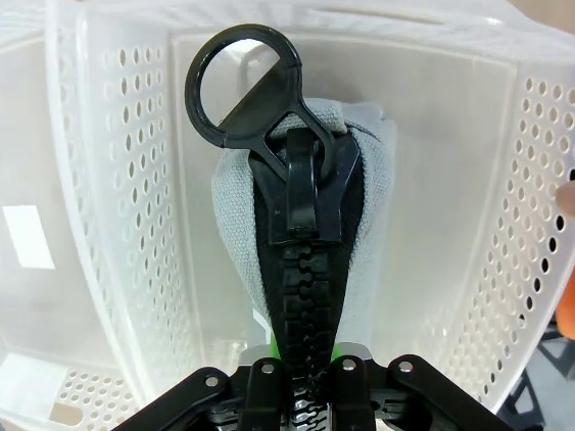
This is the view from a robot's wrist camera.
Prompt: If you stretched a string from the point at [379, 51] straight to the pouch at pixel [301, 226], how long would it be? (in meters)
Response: about 0.118m

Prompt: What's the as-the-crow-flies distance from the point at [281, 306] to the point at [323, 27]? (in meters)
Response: about 0.125m

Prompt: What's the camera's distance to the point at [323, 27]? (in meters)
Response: about 0.155m

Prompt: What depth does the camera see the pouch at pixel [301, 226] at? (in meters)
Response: about 0.099m

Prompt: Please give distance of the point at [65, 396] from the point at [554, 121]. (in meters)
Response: about 0.386m

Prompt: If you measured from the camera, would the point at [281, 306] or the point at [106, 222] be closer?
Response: the point at [281, 306]

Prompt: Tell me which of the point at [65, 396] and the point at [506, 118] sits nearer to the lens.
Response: the point at [506, 118]

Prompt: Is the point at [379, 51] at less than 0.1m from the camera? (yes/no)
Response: no

